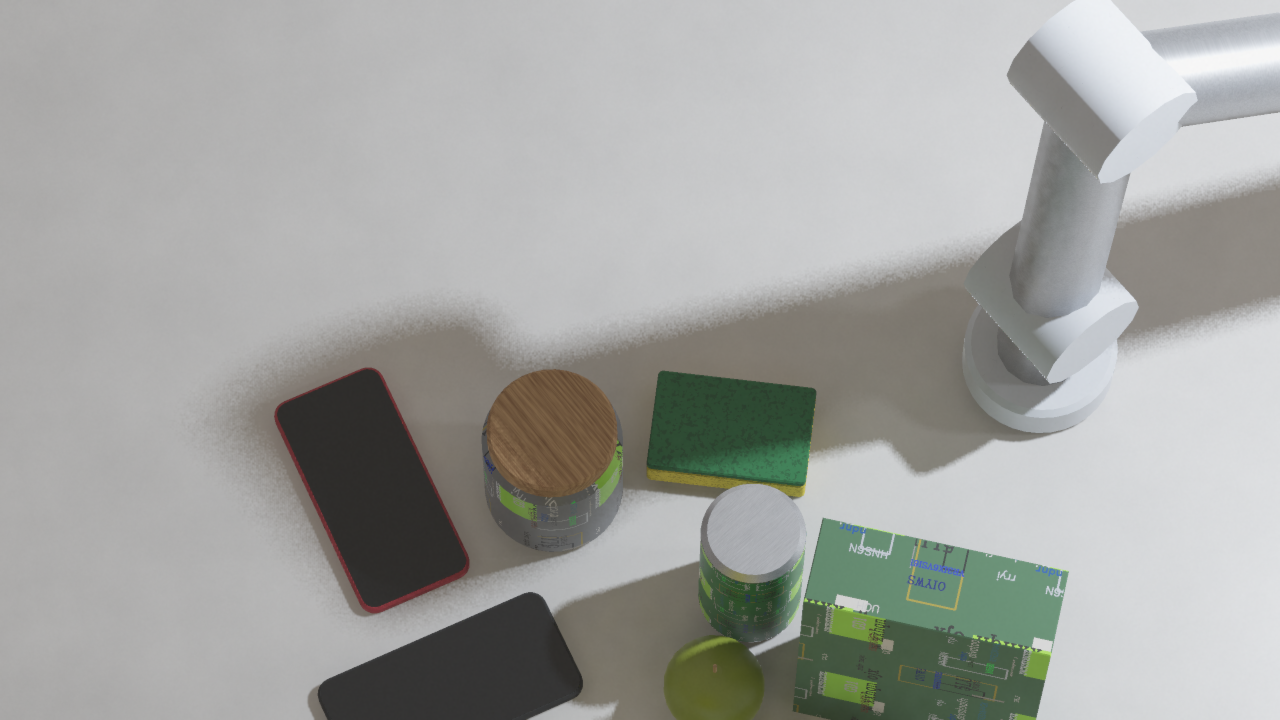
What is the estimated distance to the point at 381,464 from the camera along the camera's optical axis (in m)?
3.409

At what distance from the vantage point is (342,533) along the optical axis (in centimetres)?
339.1

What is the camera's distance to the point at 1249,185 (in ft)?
11.460

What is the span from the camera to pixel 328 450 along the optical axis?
134.34 inches

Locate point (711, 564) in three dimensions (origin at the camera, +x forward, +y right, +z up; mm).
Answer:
(3269, 45, -127)

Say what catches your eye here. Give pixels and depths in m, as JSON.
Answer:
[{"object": "sponge", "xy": [730, 432], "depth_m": 3.398}, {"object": "phone", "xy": [371, 490], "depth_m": 3.402}]

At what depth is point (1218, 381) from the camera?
3.441 m

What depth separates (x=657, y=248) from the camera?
11.401 ft

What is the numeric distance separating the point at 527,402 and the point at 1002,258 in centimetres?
31.3

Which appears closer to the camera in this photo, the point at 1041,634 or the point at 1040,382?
the point at 1041,634

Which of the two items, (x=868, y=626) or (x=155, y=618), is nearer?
(x=868, y=626)

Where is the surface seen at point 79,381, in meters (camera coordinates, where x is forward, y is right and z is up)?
(3.439, -0.367, -0.014)

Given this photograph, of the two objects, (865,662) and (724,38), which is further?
(724,38)

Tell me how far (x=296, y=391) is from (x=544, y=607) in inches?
8.80

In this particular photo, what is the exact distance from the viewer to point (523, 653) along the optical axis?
3.361 m

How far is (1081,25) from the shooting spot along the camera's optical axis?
3.032 metres

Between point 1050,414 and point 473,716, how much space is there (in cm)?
42.1

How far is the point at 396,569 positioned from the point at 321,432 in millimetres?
107
